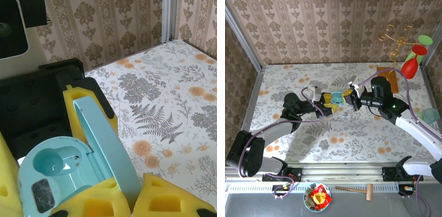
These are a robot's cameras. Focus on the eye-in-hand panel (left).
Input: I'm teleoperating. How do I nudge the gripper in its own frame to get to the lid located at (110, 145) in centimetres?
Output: Left by 0.8 cm / up by 2.7 cm / back by 0.6 cm.
